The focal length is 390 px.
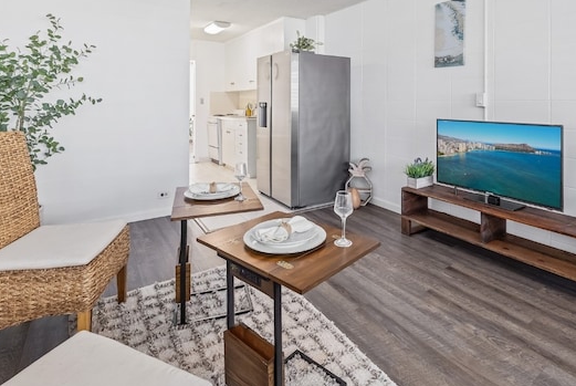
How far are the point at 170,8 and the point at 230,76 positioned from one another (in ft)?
11.0

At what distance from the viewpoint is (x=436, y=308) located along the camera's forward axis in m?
2.30

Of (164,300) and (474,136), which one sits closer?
(164,300)

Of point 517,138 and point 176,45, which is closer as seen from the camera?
point 517,138

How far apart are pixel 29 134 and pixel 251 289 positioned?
232 cm

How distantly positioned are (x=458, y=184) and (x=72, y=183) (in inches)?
139

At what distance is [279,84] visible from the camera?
4490 millimetres

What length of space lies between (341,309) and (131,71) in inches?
121

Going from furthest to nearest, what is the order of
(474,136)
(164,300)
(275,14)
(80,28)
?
(275,14) > (80,28) > (474,136) > (164,300)

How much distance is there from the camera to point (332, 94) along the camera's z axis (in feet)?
14.9

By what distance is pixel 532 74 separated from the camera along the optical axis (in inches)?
109

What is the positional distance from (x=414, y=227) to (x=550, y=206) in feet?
4.29

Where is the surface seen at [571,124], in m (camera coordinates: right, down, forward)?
(2.00, -0.48, 2.57)

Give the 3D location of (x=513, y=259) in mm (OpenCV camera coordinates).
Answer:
(1693, 497, 2807)

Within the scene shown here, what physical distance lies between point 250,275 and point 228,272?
18 cm

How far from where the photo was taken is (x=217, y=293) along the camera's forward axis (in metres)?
2.51

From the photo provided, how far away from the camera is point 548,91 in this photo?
2686 mm

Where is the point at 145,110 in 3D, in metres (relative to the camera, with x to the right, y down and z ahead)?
(-1.45, -0.85, 4.01)

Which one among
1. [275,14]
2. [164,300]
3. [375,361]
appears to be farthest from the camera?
[275,14]

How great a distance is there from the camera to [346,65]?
4589 millimetres

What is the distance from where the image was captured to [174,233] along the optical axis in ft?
12.1

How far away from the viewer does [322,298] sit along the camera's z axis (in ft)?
8.08

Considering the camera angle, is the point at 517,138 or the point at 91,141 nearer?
the point at 517,138
